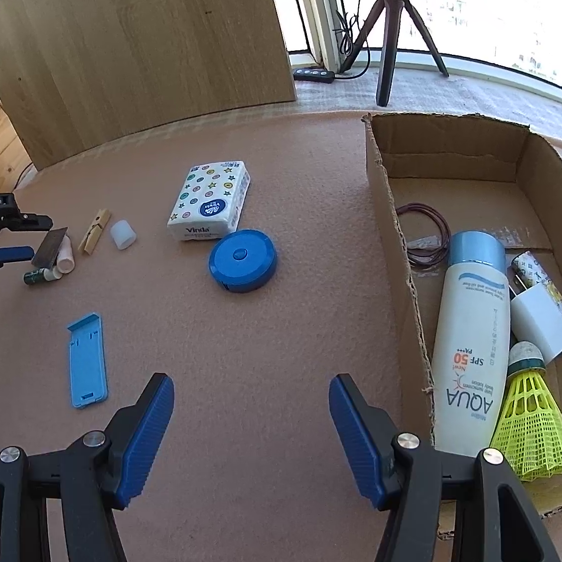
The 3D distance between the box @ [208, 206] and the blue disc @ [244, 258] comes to 5.5 cm.
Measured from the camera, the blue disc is 21.7 cm away.
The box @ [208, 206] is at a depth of 23.3 cm.
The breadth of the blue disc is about 4.8 cm.
